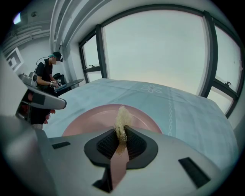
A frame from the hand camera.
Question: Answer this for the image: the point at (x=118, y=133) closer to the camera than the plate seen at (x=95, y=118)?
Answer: Yes

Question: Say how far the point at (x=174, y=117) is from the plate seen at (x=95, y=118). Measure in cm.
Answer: Just about 29.2 centimetres.

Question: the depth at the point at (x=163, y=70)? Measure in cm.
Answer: Roughly 60.3 centimetres from the viewpoint.

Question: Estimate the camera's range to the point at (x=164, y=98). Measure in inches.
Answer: It's 10.9 inches away.

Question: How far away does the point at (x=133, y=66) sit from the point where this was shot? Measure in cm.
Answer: About 80.8 centimetres.

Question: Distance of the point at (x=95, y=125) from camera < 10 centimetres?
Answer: No

